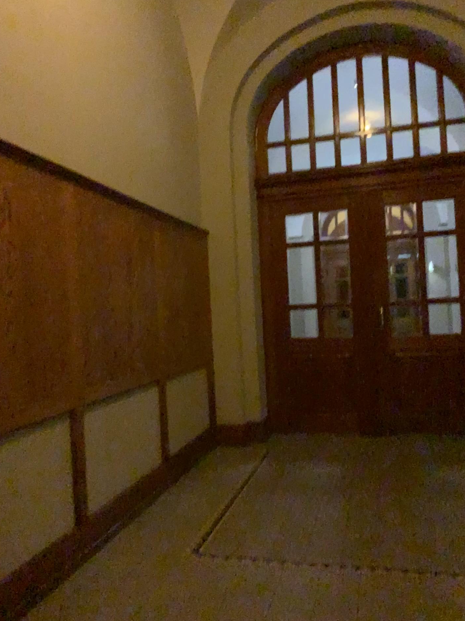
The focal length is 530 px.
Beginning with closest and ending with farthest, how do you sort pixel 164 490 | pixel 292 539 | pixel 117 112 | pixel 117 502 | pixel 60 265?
pixel 60 265
pixel 292 539
pixel 117 502
pixel 117 112
pixel 164 490

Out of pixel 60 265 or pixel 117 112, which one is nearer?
pixel 60 265

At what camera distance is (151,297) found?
13.6 ft

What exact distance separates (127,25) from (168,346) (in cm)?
257

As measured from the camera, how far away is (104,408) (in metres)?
3.44

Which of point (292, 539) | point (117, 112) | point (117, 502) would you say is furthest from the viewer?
point (117, 112)

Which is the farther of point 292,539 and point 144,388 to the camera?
point 144,388

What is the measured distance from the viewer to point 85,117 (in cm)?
336

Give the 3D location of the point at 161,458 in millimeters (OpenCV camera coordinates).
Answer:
(-570, 1183, 4271)

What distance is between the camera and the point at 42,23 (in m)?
2.95

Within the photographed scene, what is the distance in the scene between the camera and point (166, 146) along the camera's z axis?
4776mm

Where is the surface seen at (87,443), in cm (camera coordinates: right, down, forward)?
(-88, 80, 322)

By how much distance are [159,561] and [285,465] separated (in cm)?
194

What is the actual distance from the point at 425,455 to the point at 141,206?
3330 millimetres

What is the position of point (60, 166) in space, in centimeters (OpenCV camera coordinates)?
(-99, -83, 304)

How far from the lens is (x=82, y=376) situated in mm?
3155

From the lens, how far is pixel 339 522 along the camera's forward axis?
3449 millimetres

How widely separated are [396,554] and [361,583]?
0.40m

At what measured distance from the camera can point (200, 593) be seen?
2647mm

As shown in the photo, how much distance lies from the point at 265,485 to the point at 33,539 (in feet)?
6.54

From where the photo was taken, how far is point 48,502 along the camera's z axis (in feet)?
9.25

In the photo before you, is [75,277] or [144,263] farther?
[144,263]

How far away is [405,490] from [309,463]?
1.00m
